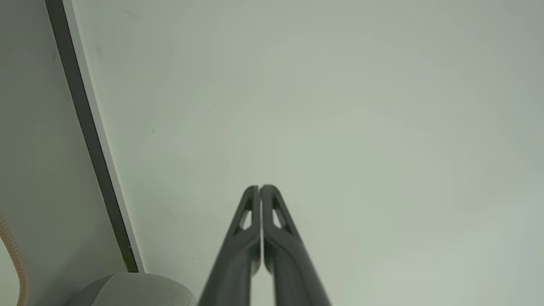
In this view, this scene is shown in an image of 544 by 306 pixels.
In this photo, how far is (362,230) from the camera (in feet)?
2.826

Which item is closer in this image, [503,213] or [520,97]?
[520,97]

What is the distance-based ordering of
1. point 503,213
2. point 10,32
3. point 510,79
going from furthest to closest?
point 503,213, point 510,79, point 10,32

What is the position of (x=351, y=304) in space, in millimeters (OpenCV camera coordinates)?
(307, 582, 1005)

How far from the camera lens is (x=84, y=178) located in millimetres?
708

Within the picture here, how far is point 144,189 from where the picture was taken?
2.571ft

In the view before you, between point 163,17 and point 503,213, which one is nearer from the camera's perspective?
point 163,17

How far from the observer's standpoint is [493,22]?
623 mm

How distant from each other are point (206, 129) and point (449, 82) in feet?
2.005

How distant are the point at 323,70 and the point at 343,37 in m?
0.080

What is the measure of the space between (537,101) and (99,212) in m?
1.230

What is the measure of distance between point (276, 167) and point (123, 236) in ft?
1.866

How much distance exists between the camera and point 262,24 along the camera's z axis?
2.023ft

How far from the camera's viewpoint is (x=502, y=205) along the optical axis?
822 mm

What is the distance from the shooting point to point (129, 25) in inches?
23.85

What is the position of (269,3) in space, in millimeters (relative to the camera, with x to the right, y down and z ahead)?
(-5, -323, 599)

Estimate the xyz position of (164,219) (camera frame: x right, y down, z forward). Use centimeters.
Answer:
(-34.3, 21.1, 83.0)

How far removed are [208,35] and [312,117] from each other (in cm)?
31.8

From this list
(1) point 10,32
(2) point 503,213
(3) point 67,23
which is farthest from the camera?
(2) point 503,213

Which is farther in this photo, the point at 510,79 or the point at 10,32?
the point at 510,79

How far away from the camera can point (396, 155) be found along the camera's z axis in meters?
0.756

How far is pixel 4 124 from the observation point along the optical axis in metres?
0.473

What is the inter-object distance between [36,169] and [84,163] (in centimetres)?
16.6
